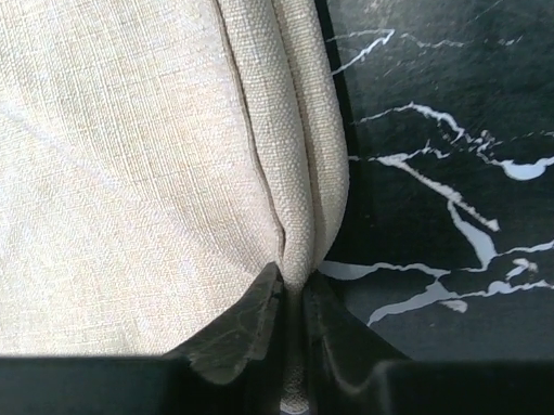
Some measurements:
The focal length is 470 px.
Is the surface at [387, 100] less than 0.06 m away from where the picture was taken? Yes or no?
no

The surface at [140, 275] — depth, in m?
0.171

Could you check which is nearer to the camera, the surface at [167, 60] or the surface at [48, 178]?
surface at [167, 60]

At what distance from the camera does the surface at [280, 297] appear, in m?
0.119

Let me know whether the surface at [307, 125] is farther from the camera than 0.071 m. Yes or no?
yes

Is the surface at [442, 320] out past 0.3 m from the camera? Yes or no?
no

